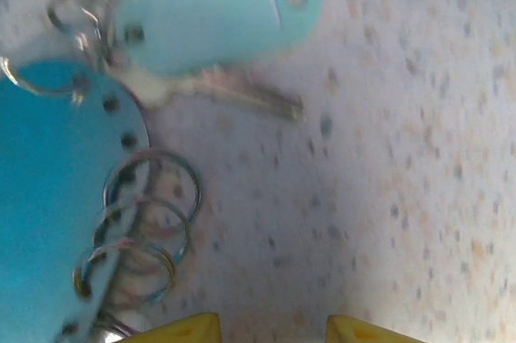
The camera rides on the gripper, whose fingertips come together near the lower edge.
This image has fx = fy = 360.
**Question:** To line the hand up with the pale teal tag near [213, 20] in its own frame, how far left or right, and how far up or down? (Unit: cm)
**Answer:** 1.5 centimeters left / 7.3 centimeters up

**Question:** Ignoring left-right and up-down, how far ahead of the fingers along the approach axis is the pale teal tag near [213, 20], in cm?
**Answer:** 3.0 centimeters

